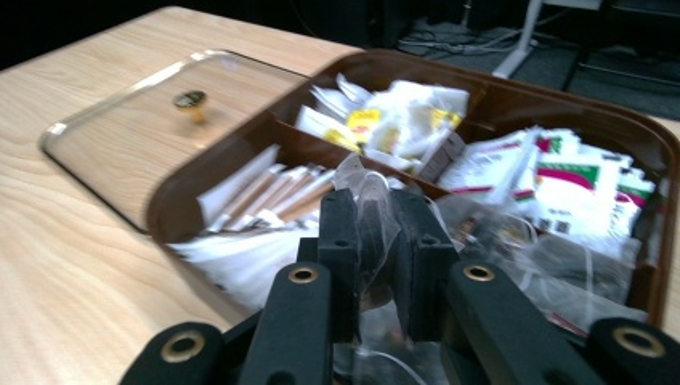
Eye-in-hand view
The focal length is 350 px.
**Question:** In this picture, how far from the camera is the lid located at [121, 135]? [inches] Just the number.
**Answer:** 14.4

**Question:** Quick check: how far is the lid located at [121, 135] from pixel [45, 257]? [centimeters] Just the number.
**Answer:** 15.1

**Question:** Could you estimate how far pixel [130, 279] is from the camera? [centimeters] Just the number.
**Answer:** 24.2

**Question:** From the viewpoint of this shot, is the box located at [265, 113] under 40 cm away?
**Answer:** Yes.

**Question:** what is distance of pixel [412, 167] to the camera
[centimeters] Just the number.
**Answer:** 24.4

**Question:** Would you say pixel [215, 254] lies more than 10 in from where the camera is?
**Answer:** No.

